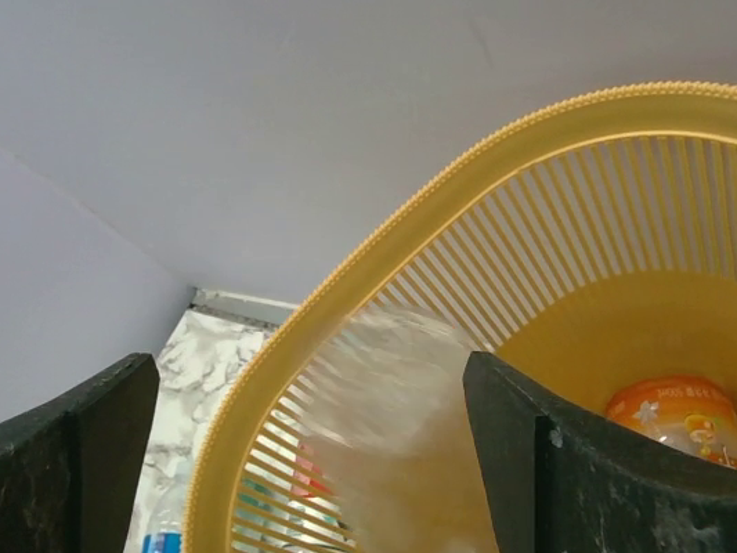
Let me know the depth of the orange-capped bottle at <674, 408>. Answer in inches. Number only.
=> 12.1
Checking alignment with the orange-capped bottle at <674, 408>: does the arm go left or right?
=> right
